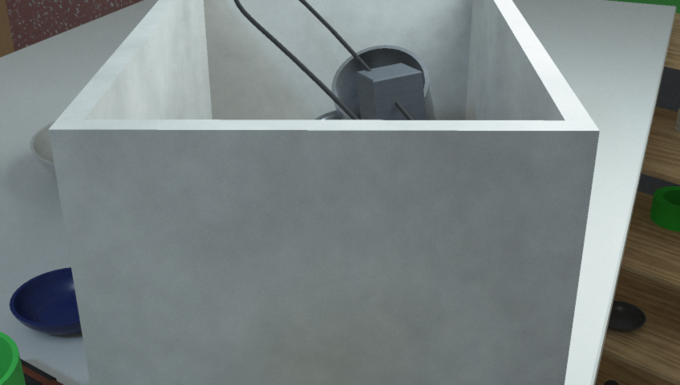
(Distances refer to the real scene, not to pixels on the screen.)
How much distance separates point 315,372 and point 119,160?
157 millimetres

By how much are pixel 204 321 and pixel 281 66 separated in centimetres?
36.8

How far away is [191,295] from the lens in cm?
44.9

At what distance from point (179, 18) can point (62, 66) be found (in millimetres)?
624

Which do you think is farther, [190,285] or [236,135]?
[190,285]

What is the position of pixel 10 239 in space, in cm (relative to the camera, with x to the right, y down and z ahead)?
(-29.1, 4.2, 76.4)

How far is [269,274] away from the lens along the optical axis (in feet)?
1.452

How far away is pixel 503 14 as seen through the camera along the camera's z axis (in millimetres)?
597

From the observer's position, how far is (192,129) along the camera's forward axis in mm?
408

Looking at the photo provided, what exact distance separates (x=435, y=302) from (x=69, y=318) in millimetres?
323

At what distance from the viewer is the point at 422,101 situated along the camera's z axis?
0.591 metres

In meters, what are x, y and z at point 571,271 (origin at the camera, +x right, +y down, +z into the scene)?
(0.118, 0.040, 0.439)

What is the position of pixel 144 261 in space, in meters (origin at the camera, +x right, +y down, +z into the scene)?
(-0.100, 0.035, 0.440)

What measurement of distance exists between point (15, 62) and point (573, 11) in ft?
2.955

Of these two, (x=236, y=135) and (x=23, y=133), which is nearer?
(x=236, y=135)

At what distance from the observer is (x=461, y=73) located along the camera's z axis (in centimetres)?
77.5

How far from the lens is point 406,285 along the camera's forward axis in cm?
44.4

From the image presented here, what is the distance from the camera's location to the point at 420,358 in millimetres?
464

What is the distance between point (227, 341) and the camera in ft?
1.514

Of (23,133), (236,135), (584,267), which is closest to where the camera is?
(236,135)

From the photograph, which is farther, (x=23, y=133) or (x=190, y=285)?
(x=23, y=133)

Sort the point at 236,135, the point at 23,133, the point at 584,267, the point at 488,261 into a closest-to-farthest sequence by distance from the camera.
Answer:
the point at 236,135
the point at 488,261
the point at 584,267
the point at 23,133

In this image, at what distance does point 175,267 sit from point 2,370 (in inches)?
4.89
